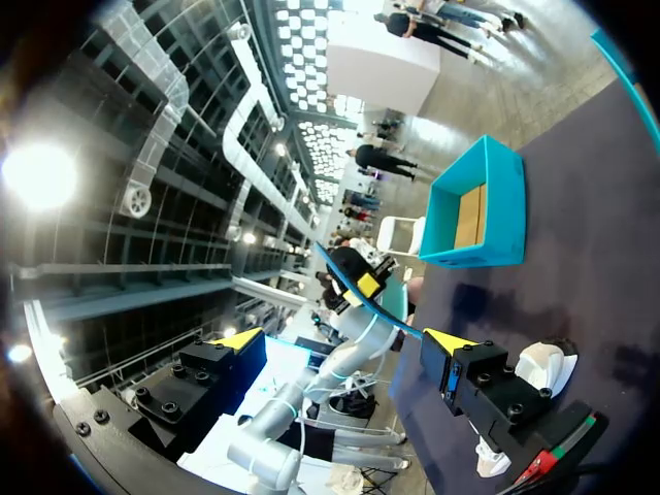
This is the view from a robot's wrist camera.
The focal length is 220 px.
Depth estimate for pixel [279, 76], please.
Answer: Approximately 509.0cm.
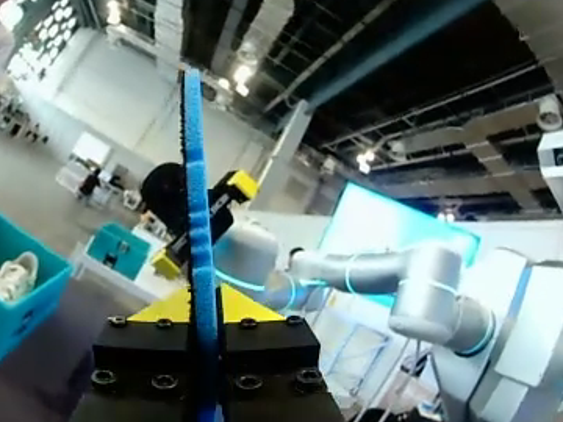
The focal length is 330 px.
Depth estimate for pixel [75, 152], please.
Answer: Approximately 551.1cm.
